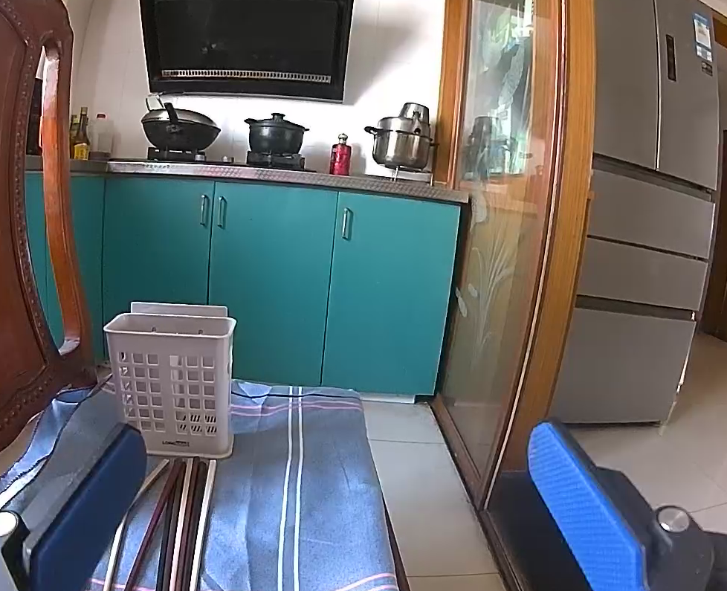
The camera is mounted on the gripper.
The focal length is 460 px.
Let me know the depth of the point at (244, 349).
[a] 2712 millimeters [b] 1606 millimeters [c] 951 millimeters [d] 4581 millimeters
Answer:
b
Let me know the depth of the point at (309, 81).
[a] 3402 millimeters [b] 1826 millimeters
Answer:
b
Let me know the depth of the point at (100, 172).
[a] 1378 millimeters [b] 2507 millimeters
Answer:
a
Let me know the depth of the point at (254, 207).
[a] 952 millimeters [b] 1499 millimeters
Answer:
b
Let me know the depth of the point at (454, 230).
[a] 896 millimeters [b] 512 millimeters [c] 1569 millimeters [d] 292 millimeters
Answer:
c
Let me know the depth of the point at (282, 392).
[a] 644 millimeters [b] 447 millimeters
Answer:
a
